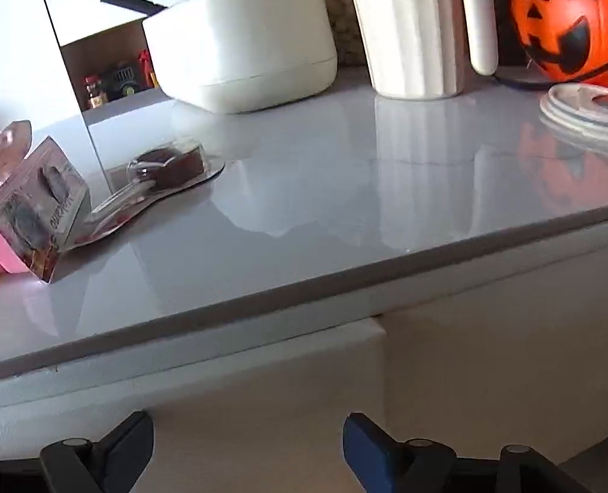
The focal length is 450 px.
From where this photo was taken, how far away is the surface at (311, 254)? It's roughly 15.2 centimeters from the lens.
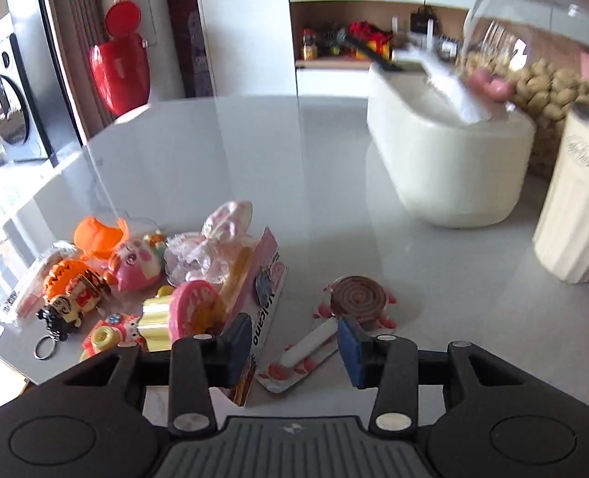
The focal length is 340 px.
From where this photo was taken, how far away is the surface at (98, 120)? It's roughly 118.8 centimeters from the lens.
